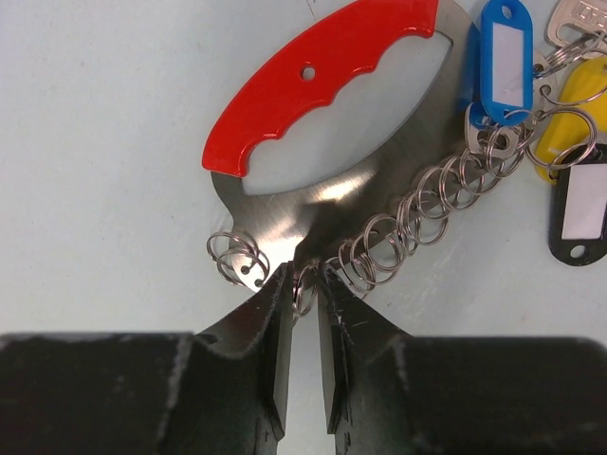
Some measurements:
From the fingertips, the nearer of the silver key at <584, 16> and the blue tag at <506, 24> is the blue tag.
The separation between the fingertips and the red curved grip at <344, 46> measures 3.7 inches.
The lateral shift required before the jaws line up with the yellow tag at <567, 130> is 4.1 inches to the right.
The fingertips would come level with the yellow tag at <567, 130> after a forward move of 1.6 inches.
